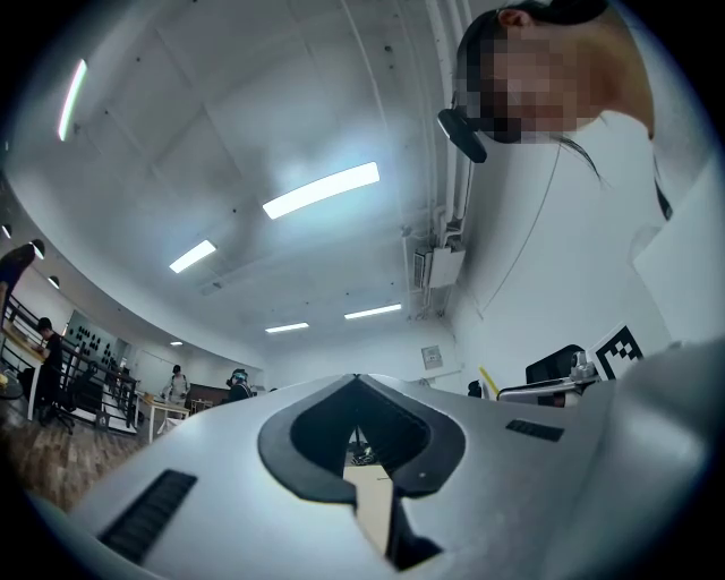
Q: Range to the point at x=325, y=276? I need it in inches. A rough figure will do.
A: 137 in or so.
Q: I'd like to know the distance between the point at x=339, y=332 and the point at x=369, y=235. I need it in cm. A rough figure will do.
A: They're about 326 cm apart.
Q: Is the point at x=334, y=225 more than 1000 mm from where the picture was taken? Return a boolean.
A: True
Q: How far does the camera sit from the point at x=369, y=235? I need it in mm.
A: Depth: 2721 mm.
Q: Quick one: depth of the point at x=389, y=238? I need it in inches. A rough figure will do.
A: Maybe 110 in.
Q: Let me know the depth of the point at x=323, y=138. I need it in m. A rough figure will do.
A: That's 1.68 m.
